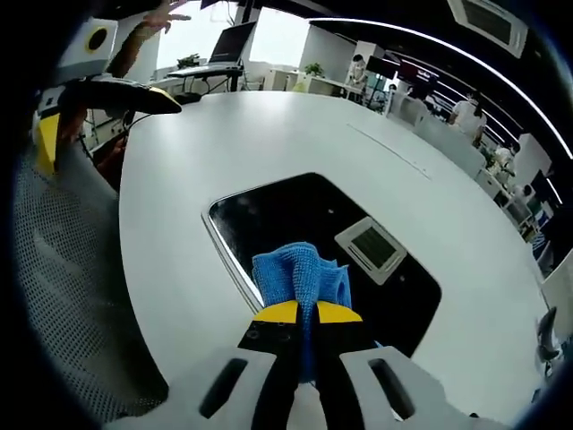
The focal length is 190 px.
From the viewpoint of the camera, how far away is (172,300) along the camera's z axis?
0.108 m

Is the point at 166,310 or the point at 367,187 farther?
the point at 367,187

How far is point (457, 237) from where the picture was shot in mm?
238

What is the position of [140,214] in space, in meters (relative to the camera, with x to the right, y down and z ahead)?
(-0.167, -0.004, 0.151)

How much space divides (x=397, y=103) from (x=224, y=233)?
7.346 ft

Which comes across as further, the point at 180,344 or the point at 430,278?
the point at 430,278

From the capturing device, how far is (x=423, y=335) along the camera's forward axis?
0.116 m

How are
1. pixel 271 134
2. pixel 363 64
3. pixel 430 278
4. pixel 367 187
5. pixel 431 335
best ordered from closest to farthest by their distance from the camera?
1. pixel 431 335
2. pixel 430 278
3. pixel 367 187
4. pixel 271 134
5. pixel 363 64

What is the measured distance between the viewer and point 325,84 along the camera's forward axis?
10.027 feet

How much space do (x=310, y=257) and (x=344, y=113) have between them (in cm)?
70.6

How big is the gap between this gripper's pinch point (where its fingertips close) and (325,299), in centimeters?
2.2

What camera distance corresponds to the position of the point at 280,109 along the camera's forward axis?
1.607 feet

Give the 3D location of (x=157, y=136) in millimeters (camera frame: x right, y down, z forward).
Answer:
(-276, -161, 273)

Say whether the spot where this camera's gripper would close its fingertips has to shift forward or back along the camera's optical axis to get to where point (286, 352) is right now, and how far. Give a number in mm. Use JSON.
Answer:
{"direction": "back", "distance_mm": 66}

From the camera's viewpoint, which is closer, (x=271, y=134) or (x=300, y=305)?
(x=300, y=305)

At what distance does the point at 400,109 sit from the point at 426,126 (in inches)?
44.25

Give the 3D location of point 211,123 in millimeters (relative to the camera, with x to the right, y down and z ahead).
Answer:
(-181, -203, 339)

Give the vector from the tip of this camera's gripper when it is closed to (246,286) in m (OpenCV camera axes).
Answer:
(-0.048, -0.005, 0.002)

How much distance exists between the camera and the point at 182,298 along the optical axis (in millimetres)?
112

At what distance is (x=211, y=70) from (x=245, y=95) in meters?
0.204

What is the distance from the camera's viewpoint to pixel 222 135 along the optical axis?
0.299 meters

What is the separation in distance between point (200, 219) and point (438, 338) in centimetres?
26.2

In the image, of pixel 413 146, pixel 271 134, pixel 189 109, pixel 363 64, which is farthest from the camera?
pixel 363 64

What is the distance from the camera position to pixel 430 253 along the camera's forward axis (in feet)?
0.641

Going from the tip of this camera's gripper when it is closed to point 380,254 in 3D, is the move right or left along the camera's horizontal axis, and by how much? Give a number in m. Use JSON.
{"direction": "right", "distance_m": 0.074}

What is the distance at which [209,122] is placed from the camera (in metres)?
0.343

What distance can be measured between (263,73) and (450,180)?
436.5 cm
